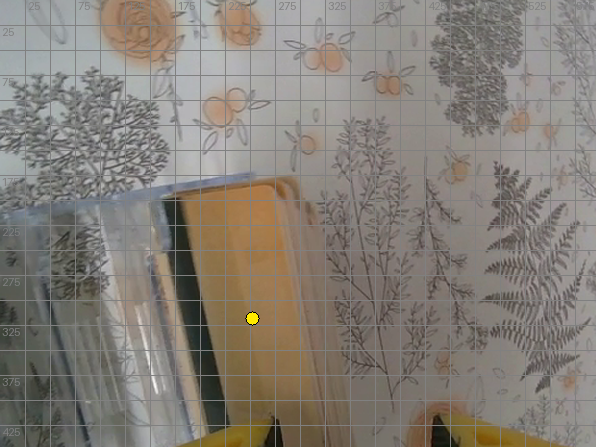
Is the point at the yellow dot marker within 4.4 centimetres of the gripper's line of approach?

Yes.

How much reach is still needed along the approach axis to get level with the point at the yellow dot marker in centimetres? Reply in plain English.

The point at the yellow dot marker: 2.1 centimetres.

